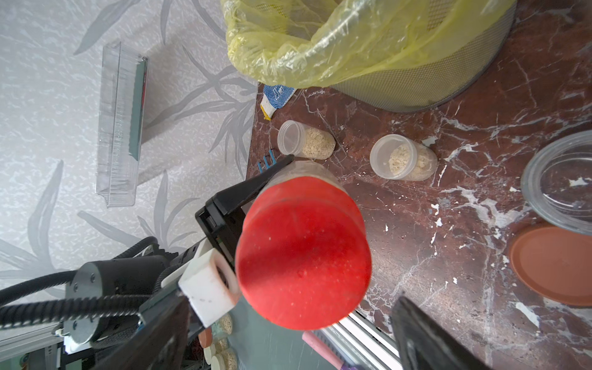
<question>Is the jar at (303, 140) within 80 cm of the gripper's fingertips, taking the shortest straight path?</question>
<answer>yes</answer>
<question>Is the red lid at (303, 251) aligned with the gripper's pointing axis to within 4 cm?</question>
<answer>yes</answer>
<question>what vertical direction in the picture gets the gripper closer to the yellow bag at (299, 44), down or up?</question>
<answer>up</answer>
